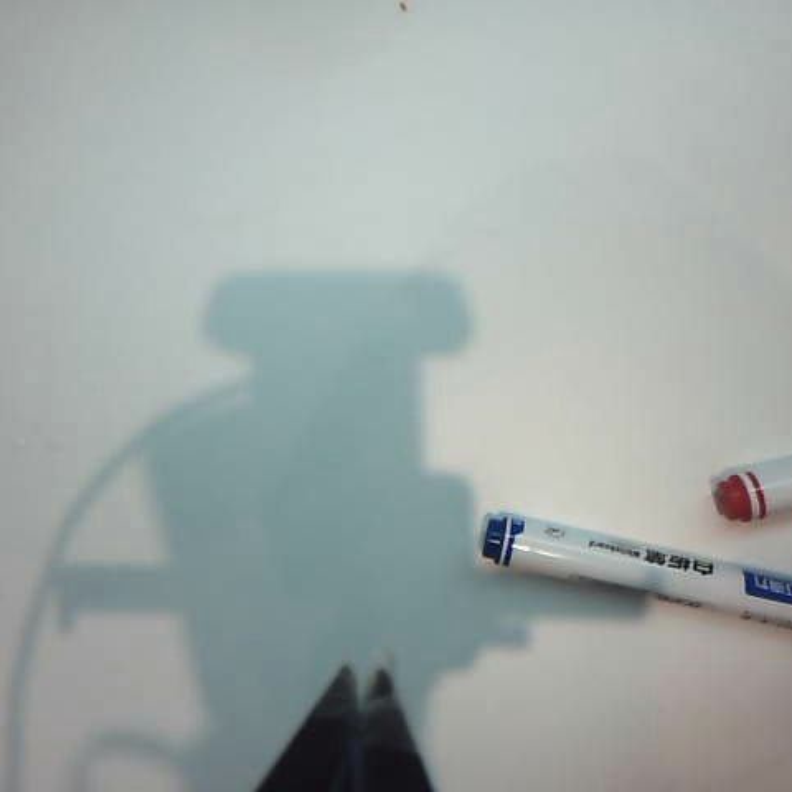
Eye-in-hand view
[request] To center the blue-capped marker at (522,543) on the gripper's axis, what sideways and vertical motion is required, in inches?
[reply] The gripper should go 1.4in to the right and 2.9in down.
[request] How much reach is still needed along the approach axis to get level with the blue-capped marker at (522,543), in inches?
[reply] 4.6in from the fingertips.
